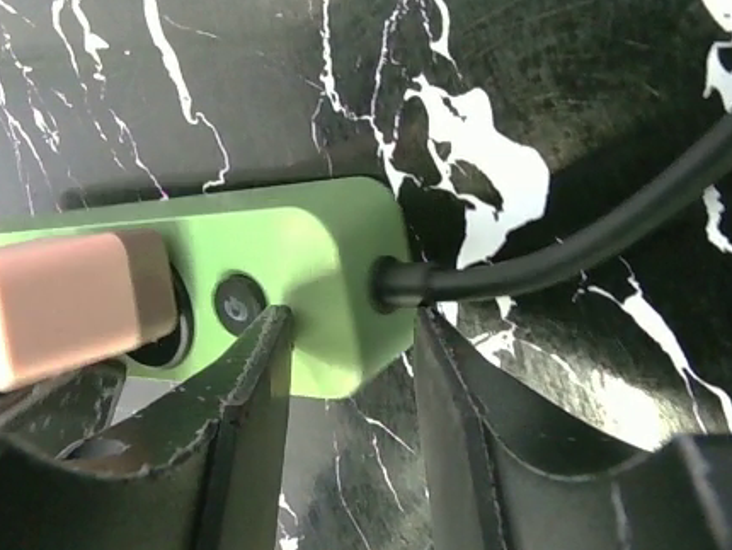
If I'm looking through this camera, how far away is pixel (589,378)?
Options: 0.144 metres | 0.648 metres | 1.377 metres | 0.305 metres
Answer:
0.144 metres
Which of these is closer to the viewer: pixel (598,292) or pixel (434,230)?
Options: pixel (434,230) | pixel (598,292)
Answer:
pixel (598,292)
What's the spatial distance between pixel (186,70) and pixel (434,230)?
Options: 0.064 metres | 0.092 metres
Answer:
0.092 metres
Roughly how much farther back than pixel (646,307) is pixel (186,70)?
Options: 0.032 metres | 0.016 metres | 0.062 metres | 0.008 metres
Answer:
0.062 metres
Please tell me the depth of pixel (600,72) as seen from the camera.
Options: 0.120 metres | 0.205 metres | 0.348 metres | 0.591 metres
Answer:
0.120 metres
What's the spatial distance between pixel (600,72) and pixel (598,292)?
Options: 0.094 metres | 0.020 metres | 0.203 metres | 0.044 metres
Answer:
0.044 metres
What's the camera depth reading for pixel (344,361)?
Options: 0.143 metres | 0.665 metres | 0.399 metres | 0.239 metres
Answer:
0.143 metres
